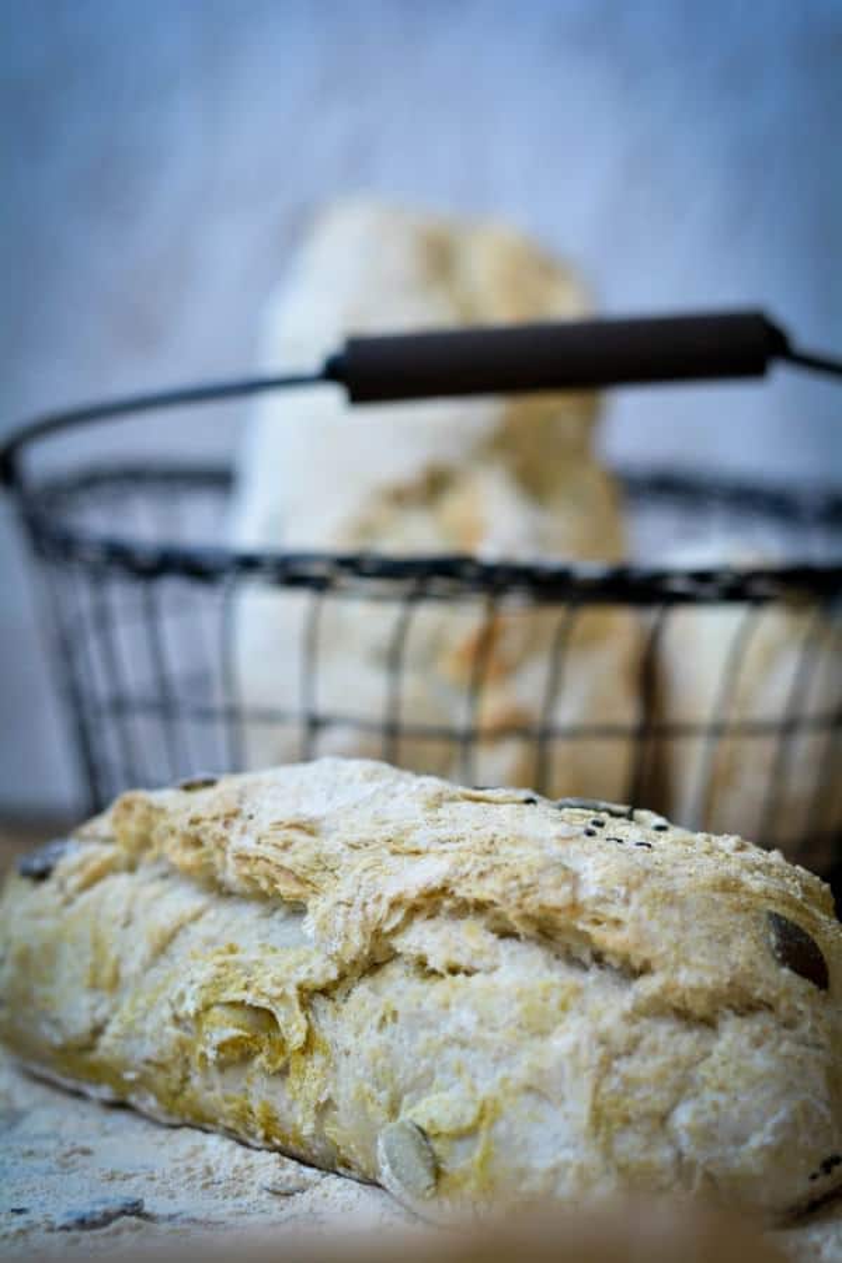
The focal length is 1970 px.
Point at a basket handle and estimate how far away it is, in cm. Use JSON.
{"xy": [559, 354], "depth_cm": 38.3}
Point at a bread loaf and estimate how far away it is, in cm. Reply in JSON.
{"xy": [430, 510], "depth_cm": 48.6}
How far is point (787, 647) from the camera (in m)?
0.472
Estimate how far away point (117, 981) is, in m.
0.306
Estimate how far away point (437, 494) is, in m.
0.489
